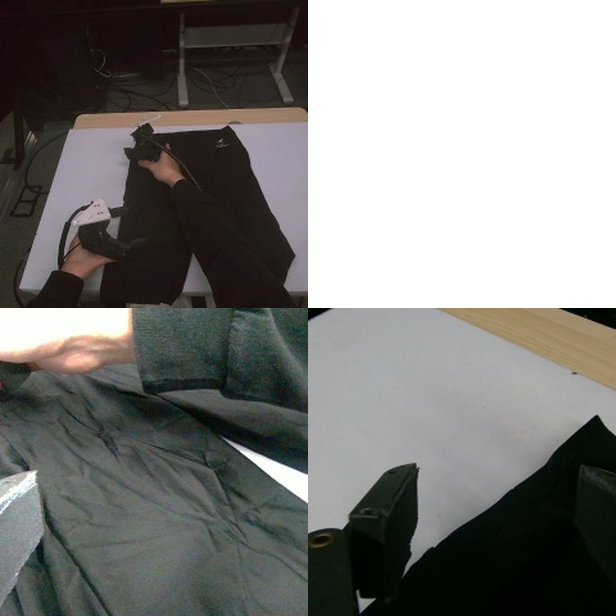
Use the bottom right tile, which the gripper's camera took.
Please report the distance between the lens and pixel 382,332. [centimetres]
22.5
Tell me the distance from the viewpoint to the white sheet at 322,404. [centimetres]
18.5
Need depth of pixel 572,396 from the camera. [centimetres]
17.3
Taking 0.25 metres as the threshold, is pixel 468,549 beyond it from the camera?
No.
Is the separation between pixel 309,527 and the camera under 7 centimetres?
No.
